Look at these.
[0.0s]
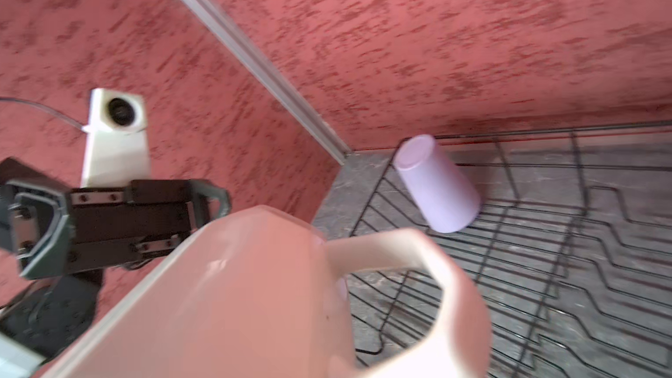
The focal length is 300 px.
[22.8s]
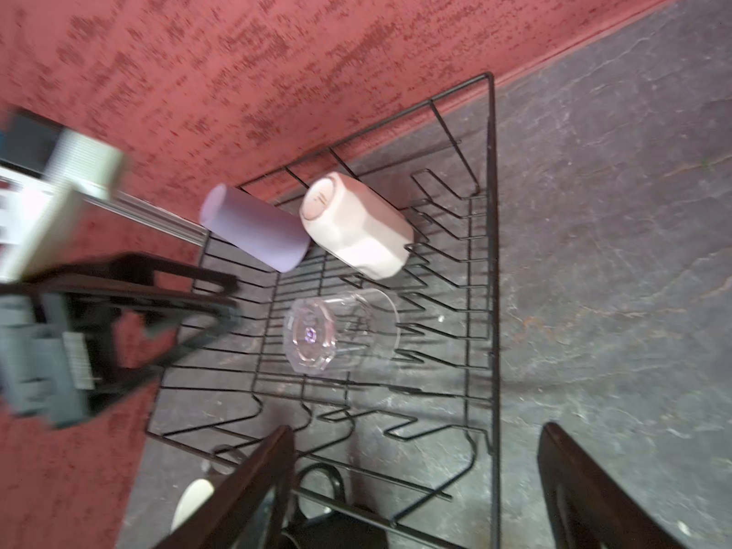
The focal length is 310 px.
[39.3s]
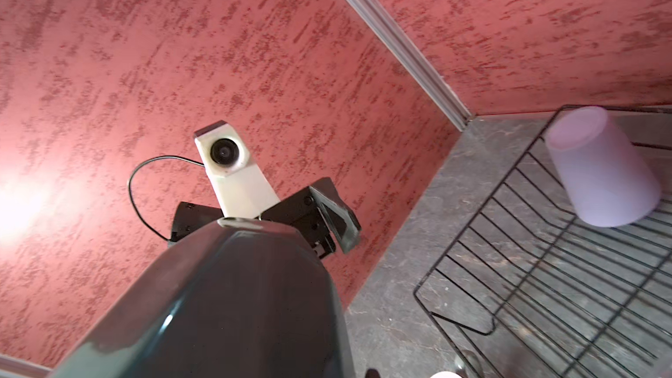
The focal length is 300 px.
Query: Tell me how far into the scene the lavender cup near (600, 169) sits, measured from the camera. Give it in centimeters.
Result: 33.0cm
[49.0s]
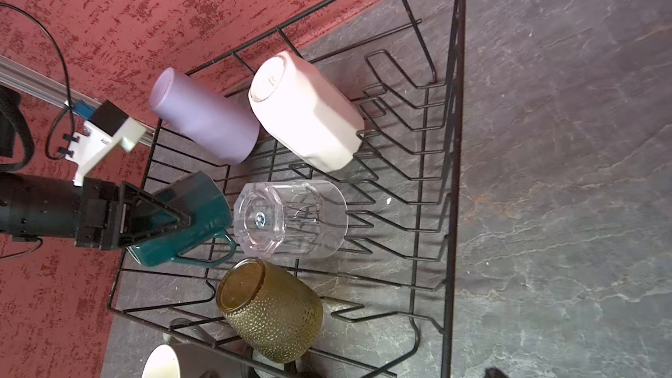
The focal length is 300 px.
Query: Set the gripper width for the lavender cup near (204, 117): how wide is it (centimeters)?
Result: 7.0cm
